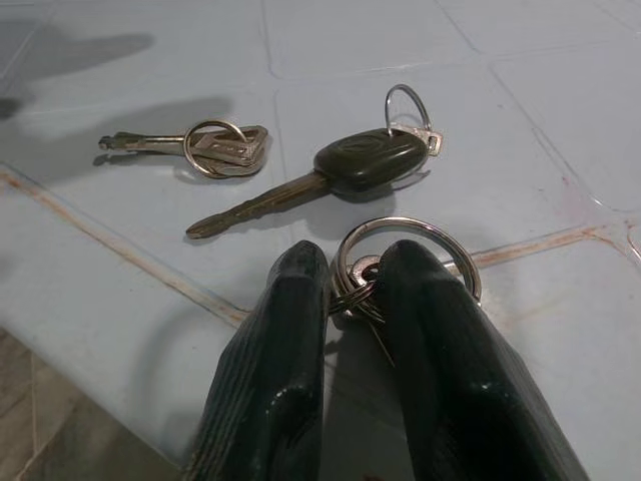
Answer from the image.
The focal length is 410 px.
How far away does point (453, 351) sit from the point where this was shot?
About 0.064 m from the camera.
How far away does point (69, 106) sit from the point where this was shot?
About 0.165 m from the camera.
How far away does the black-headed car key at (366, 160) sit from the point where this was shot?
About 0.122 m from the camera.
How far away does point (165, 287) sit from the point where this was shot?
About 0.114 m from the camera.
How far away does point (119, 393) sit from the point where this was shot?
About 0.096 m from the camera.
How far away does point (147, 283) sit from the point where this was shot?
About 0.115 m from the camera.
